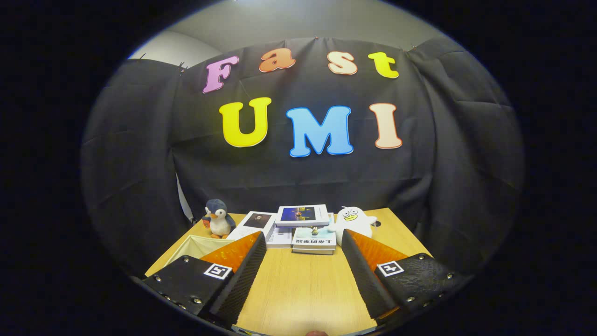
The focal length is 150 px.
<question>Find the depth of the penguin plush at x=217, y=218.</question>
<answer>Approx. 583mm.</answer>
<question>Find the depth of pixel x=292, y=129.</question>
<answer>Approx. 822mm.</answer>
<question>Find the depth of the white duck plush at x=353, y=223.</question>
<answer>Approx. 531mm.</answer>
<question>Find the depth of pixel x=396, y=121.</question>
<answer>Approx. 734mm.</answer>
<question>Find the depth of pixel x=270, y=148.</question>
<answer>Approx. 856mm.</answer>
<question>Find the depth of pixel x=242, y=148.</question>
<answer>Approx. 861mm.</answer>
